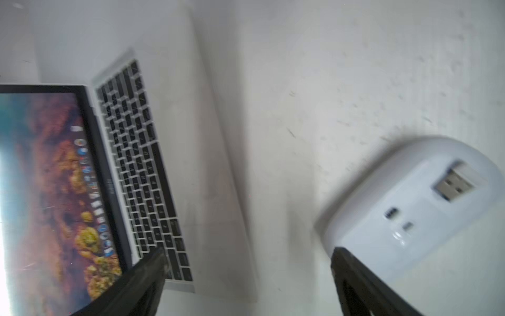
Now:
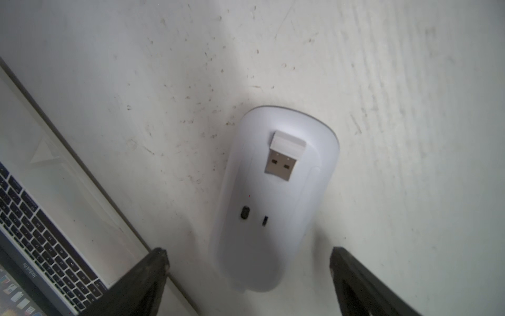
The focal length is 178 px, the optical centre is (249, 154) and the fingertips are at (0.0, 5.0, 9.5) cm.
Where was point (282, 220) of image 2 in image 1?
[426, 231]
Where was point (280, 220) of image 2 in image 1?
[423, 230]
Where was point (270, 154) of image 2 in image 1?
[446, 175]
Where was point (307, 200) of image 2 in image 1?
[459, 222]
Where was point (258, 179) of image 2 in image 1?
[421, 191]
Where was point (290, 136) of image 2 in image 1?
[472, 168]
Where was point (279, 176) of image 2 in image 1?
[444, 195]
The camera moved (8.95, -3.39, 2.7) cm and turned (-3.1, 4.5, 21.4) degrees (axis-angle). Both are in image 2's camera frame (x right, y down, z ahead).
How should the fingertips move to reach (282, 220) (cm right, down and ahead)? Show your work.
Match in image 1: (426, 231)
Lens distortion: small
Corrected for the turn = (426, 231) rotated by (3.1, -4.5, -21.4) degrees = (411, 154)
Shift in x = 411 - 282 = 129 px
Pixels from centre = 411 - 249 = 162 px
Depth = (focal length × move right - pixels from centre × move ahead) / shift = (178 × 8.95 - 162 × 2.7) / 129 = (1593.1 - 437.4) / 129 = 1155.7 / 129 = 9.0 cm
Right of the camera ≈ 1.7 cm
Down from the camera ≈ 3.1 cm
From the fingertips = (right, down, depth) - fingertips = (1.7, 3.1, 9.0) - (0.0, 5.0, 9.5) = (1.7, -1.9, -0.5) cm
Between the fingers? no
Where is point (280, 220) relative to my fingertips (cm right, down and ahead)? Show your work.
Match in image 1: (423, 230)
Lens distortion: small
Corrected for the turn = (423, 230) rotated by (3.1, -4.5, -21.4) degrees = (408, 154)
Shift in x = 408 - 280 = 128 px
Pixels from centre = 408 - 249 = 159 px
Depth = (focal length × move right - pixels from centre × move ahead) / shift = (178 × 8.95 - 159 × 2.7) / 128 = (1593.1 - 429.3) / 128 = 1163.8 / 128 = 9.1 cm
Right of the camera ≈ 1.5 cm
Down from the camera ≈ 3.1 cm
From the fingertips = (right, down, depth) - fingertips = (1.5, 3.1, 9.1) - (0.0, 5.0, 9.5) = (1.5, -1.9, -0.4) cm
Between the fingers? no
